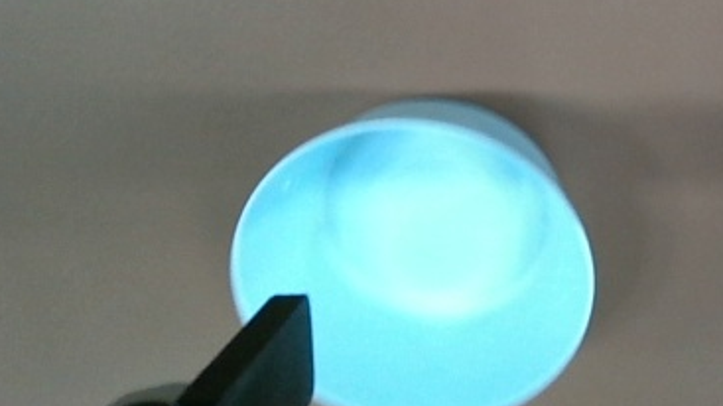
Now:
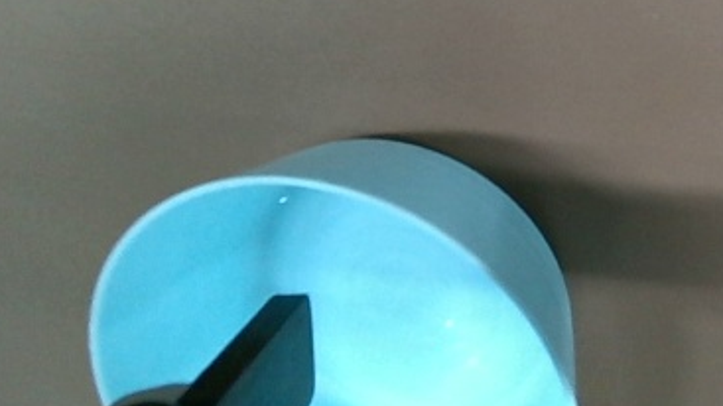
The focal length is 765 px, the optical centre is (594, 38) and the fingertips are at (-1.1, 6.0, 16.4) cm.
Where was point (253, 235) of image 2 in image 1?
[323, 172]
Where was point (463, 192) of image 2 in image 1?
[490, 121]
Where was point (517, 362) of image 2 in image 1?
[527, 250]
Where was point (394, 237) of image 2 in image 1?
[435, 163]
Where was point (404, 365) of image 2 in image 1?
[441, 265]
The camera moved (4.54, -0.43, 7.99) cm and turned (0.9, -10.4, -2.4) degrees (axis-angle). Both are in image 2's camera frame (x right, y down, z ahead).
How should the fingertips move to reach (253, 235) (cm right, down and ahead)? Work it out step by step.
In image 1: (323, 172)
Lens distortion: small
Corrected for the turn = (323, 172) rotated by (-0.9, 10.4, 2.4) degrees = (466, 170)
Disparity in x = 466 - 253 = 213 px
Pixels from centre = 466 - 594 = -128 px
Depth = (focal length * move right - pixels from centre * move ahead) / disparity = (765 * 4.54 - (-128) * 7.99) / 213 = (3473.1 - (-1022.72)) / 213 = 4495.82 / 213 = 21.1 cm
Right of the camera = (x - centre x) * depth / focal length = (253 - 594) * 21.1 / 765 = -9.4 cm
Down from the camera = (y - centre y) * depth / focal length = (235 - 38) * 21.1 / 765 = 5.4 cm
From the fingertips = (right, down, depth) - fingertips = (-9.4, 5.4, 21.1) - (-1.1, 6.0, 16.4) = (-8.3, -0.6, 4.7) cm
If I closed now, would that point be between the fingertips? no
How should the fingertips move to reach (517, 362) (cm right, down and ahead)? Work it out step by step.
In image 1: (527, 250)
Lens distortion: small
Corrected for the turn = (527, 250) rotated by (-0.9, 10.4, 2.4) degrees = (657, 263)
Disparity in x = 657 - 517 = 140 px
Pixels from centre = 657 - 594 = 63 px
Depth = (focal length * move right - pixels from centre * move ahead) / disparity = (765 * 4.54 - 63 * 7.99) / 140 = (3473.1 - 503.37) / 140 = 2969.73 / 140 = 21.2 cm
Right of the camera = (x - centre x) * depth / focal length = (517 - 594) * 21.2 / 765 = -2.1 cm
Down from the camera = (y - centre y) * depth / focal length = (362 - 38) * 21.2 / 765 = 9.0 cm
From the fingertips = (right, down, depth) - fingertips = (-2.1, 9.0, 21.2) - (-1.1, 6.0, 16.4) = (-1.0, 3.0, 4.8) cm
If I closed now, would that point be between the fingertips? no
